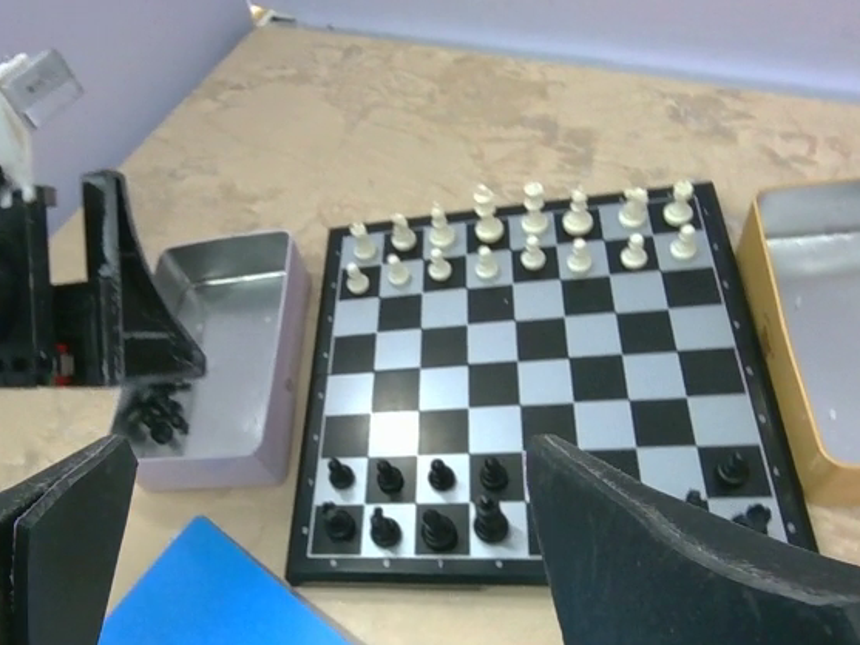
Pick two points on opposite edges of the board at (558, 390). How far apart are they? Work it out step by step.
True span ≈ 27.9 cm
Edge pixels: (306, 421), (764, 365)
Span in the image = sqrt((764 - 306)^2 + (421 - 365)^2) = 461 px
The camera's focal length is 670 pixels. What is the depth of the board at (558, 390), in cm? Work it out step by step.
Depth = focal length * true span / span in the image = 670 * 27.9 / 461 = 40.5 cm
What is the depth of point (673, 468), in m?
0.369
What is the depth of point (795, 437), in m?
0.350
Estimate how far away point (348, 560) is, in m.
0.392
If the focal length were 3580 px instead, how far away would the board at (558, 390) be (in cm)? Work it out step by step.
Depth = focal length * true span / span in the image = 3580 * 27.9 / 461 = 216.7 cm
